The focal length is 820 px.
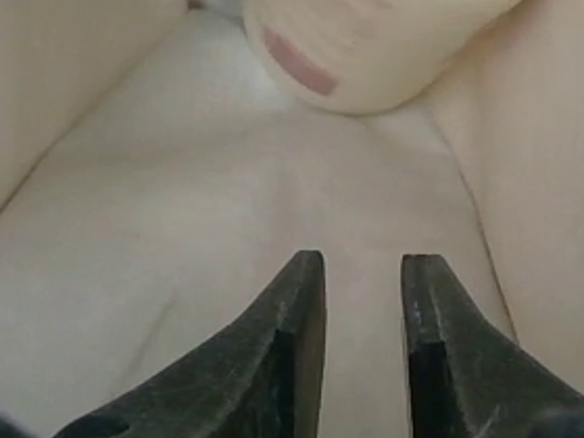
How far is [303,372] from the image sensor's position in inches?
4.28

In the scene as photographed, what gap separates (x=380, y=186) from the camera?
25.5 centimetres

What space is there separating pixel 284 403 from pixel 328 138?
18.0 centimetres

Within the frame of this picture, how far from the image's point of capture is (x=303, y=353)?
4.28 inches

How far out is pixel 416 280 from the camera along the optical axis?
125 mm

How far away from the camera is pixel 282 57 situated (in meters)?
0.266

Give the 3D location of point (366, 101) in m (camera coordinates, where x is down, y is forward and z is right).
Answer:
(-0.039, 0.269, 0.025)

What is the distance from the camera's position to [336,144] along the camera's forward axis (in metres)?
0.266

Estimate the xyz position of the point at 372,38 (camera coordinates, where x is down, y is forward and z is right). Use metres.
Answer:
(-0.051, 0.228, 0.023)

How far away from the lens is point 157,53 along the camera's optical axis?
0.284 m

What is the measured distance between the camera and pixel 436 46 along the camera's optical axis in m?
0.230

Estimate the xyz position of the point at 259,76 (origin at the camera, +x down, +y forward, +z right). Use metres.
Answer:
(-0.049, 0.283, -0.011)

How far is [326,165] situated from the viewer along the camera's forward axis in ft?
0.840
